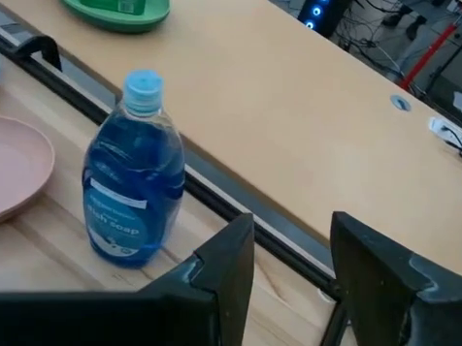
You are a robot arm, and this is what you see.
When the dish soap bottle at pixel [134, 163] is moved to the green plate at pixel [116, 22], is the motion up or down in the image?
up
Toward the green plate at pixel [116, 22], how far does the pink plate at pixel [5, 150] need to go in each camera direction: left/right, up/down, forward/back? A rough figure will do.
right 2 inches, then up 12 inches, then forward 9 inches
The gripper's maximum opening is 7 inches. Is the dish soap bottle at pixel [134, 163] too wide to go between the fingers?
no
When the dish soap bottle at pixel [134, 163] is moved to the pink plate at pixel [5, 150], does it go right or left in the photo?
left
Compared with the pink plate at pixel [5, 150], is the dish soap bottle at pixel [134, 163] closer to the camera or farther from it?
closer
